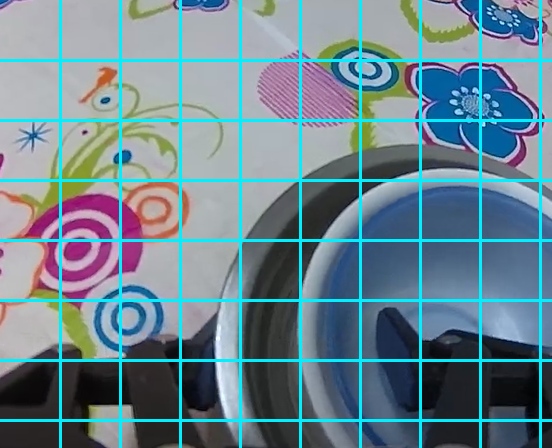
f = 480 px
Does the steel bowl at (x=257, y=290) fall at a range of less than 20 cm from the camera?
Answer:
yep
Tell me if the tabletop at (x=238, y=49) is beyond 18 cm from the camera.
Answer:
yep
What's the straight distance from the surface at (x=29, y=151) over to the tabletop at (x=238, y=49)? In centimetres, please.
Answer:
12.7
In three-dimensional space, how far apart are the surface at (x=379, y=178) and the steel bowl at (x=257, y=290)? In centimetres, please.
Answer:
5.4
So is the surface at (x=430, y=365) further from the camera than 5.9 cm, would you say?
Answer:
yep
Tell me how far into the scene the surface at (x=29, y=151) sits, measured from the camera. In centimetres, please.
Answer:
20.8
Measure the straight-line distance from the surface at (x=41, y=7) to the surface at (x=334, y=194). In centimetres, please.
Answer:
26.5
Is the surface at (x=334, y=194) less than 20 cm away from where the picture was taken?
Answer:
yep
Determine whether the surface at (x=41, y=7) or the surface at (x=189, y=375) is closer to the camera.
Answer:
surface at (x=189, y=375)
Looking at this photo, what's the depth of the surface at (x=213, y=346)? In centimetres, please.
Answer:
11.5
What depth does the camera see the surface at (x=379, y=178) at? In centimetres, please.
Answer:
14.5
